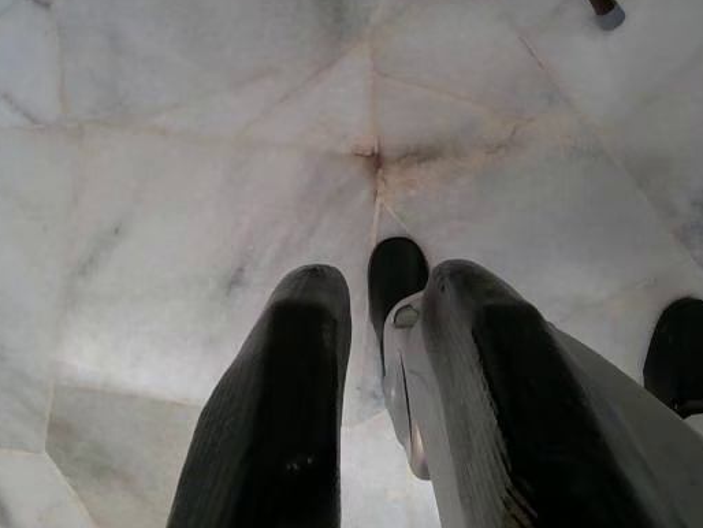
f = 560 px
The surface at column 506, row 289 or the surface at column 349, row 238, which one's closer? The surface at column 506, row 289.
In this picture, how far from the camera is the surface at column 609, row 233 (centimeters)? ~64 cm.
Report the depth value at the surface at column 119, row 164. Answer in centimeters. ~67 cm.
Check whether the distance from the camera to the surface at column 317, row 40 exceeds 30 cm. Reply YES or NO. YES.
Checking: how far is the surface at column 11, row 90 from my camera right now (centimeters)? ~68 cm.
Estimate depth: the surface at column 610, row 114. Answer in centimeters. ~64 cm.
What distance separates the surface at column 609, row 233 from the surface at column 610, row 114 (centimeters)? ~14 cm.
